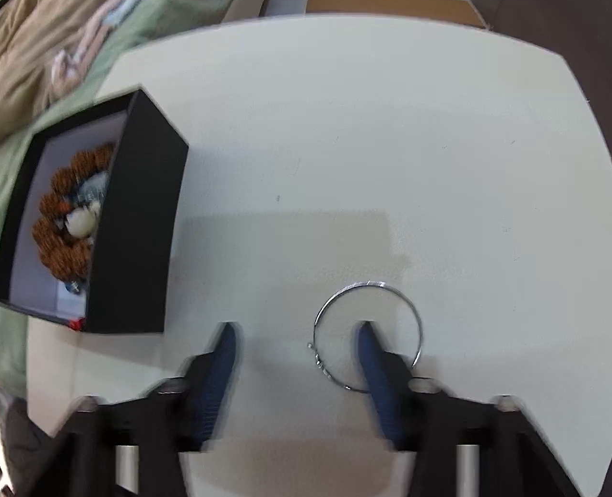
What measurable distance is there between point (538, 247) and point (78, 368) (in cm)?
28.8

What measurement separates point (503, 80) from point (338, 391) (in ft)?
0.753

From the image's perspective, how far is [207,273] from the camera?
0.147 meters

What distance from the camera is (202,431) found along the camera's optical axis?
0.222 feet

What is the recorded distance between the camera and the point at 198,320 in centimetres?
14.1

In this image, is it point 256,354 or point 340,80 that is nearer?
point 256,354

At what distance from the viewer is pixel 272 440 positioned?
12.0 cm

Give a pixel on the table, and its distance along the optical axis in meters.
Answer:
(386,140), 0.152 meters

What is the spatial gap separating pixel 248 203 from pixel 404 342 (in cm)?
10.5

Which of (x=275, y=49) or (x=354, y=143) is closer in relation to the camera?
(x=354, y=143)

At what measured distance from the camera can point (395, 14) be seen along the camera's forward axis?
77.2 cm

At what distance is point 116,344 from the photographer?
0.142 meters

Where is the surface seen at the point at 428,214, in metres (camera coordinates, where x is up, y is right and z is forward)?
(0.017, 0.062, 0.139)

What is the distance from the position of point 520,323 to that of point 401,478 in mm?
96

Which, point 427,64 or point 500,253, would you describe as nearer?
point 500,253

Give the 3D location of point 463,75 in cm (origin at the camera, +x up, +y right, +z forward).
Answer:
(12.0, 11.0, 15.8)

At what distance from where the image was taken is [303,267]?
141 mm

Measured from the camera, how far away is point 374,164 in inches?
5.89
